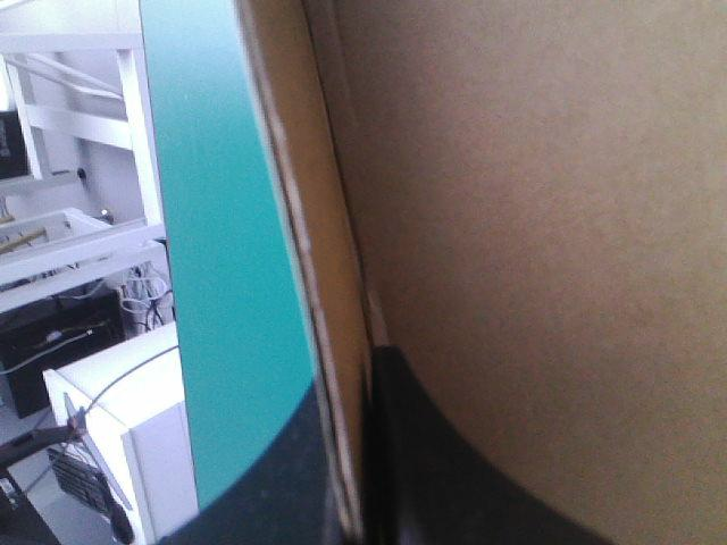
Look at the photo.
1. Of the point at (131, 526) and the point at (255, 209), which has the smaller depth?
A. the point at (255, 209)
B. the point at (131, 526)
A
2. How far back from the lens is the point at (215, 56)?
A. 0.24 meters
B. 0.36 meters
B
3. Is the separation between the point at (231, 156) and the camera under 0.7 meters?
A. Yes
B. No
A
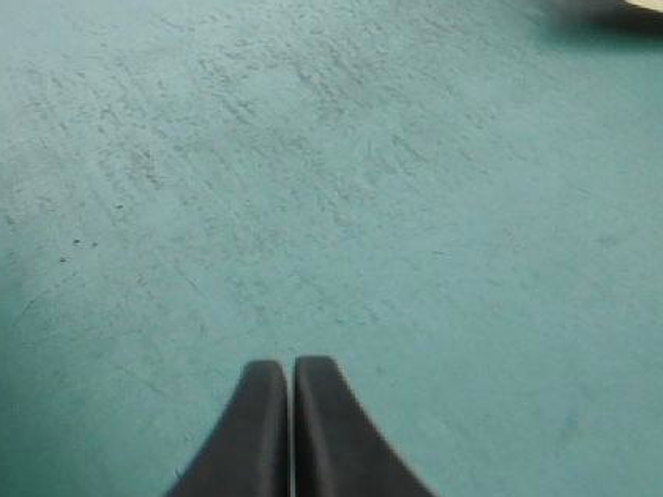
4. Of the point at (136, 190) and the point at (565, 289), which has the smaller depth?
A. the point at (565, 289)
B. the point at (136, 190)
A
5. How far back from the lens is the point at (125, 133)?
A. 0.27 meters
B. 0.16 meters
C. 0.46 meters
C
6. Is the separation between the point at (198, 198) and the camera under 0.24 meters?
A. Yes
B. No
B
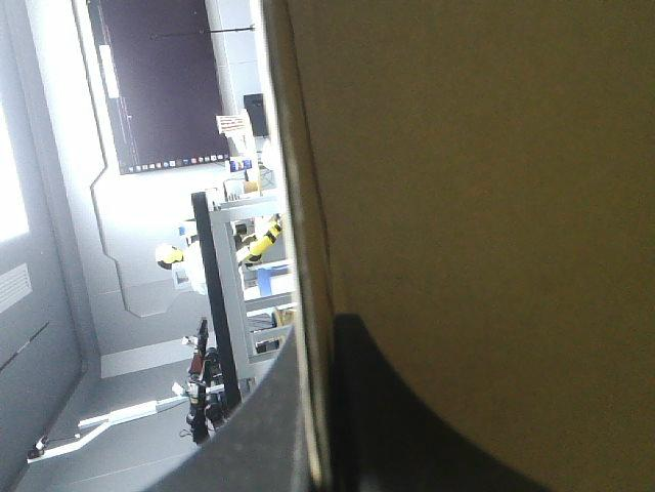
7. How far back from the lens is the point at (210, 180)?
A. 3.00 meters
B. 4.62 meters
B
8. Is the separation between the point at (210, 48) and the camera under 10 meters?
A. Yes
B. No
A
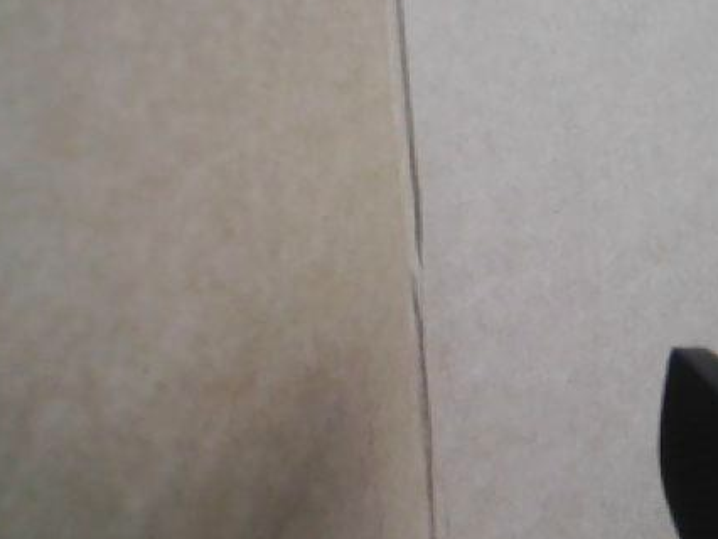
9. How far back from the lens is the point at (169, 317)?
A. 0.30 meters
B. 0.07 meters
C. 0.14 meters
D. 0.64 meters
C
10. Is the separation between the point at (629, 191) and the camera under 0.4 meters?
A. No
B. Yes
B
